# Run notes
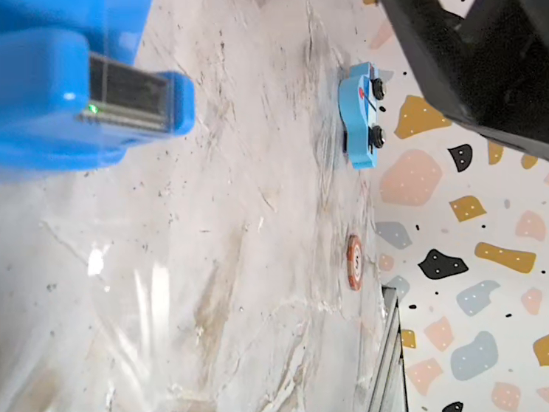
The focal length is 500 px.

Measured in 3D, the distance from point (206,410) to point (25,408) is 89 millimeters.
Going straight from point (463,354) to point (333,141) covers 364 millimeters.
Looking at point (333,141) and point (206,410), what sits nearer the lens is point (206,410).
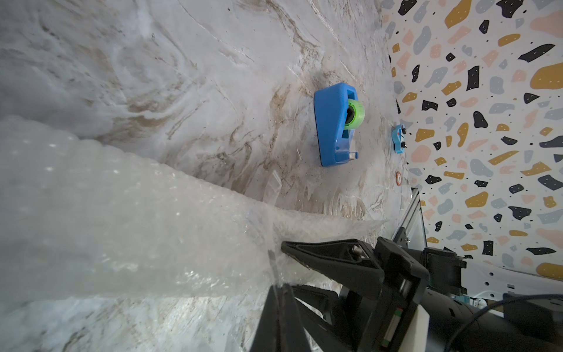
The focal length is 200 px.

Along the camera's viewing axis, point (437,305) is 164 millimeters out.
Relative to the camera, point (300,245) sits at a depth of 191 millimeters.
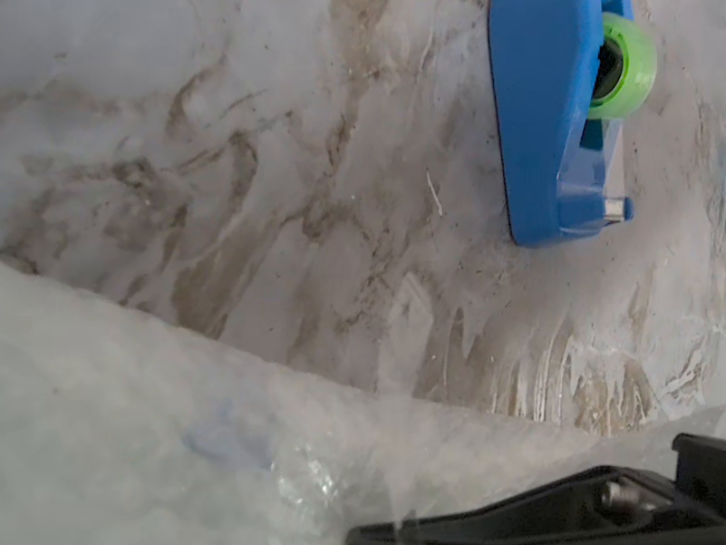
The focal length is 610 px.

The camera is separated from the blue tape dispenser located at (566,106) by 274 millimeters.
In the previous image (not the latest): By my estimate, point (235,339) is 217 millimeters from the camera.
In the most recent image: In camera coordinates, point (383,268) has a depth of 242 millimeters.
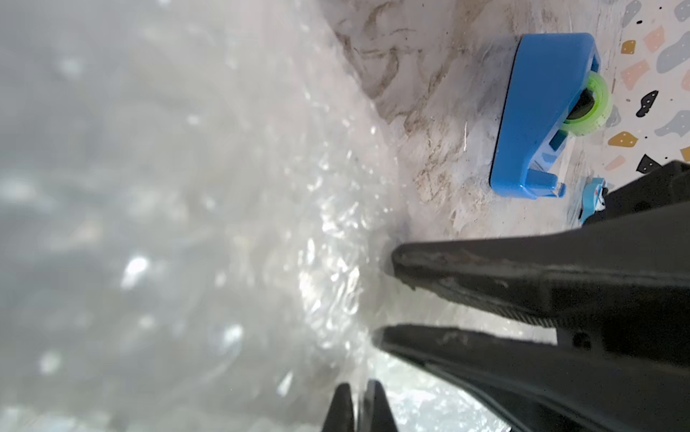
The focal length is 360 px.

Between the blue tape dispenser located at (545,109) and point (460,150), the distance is 78 millimeters.
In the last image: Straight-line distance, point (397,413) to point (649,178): 116 millimeters.
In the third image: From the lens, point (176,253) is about 189 millimeters away.
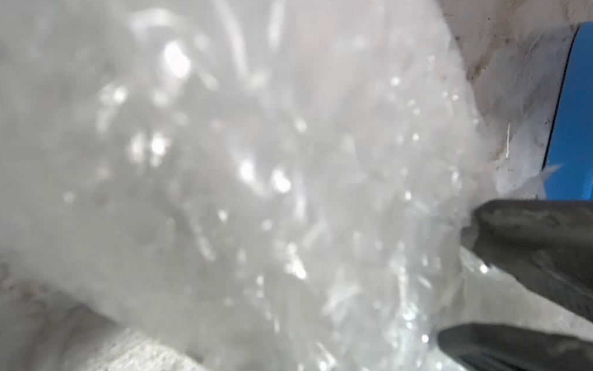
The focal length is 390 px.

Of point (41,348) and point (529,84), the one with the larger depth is point (529,84).
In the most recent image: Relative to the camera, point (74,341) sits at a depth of 99 millimeters.
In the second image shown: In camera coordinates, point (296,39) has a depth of 305 millimeters.
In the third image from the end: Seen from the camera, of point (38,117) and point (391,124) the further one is point (391,124).
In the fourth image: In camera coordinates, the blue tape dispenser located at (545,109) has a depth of 260 millimeters.
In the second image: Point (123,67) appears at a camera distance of 161 millimeters.
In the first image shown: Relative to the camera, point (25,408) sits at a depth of 106 millimeters.
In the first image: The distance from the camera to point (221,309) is 200 millimeters.
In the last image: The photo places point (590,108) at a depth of 259 millimeters.
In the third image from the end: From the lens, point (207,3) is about 204 millimeters away.
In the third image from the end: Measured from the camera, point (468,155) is 283 millimeters away.
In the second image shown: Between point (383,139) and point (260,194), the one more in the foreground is point (260,194).
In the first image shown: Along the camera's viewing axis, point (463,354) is 637 millimeters out.
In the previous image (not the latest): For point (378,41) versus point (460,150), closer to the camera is point (378,41).
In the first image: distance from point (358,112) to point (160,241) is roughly 263 millimeters
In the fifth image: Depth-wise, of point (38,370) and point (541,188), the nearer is point (38,370).
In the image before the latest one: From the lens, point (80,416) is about 112 millimeters away.
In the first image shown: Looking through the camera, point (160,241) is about 157 millimeters away.
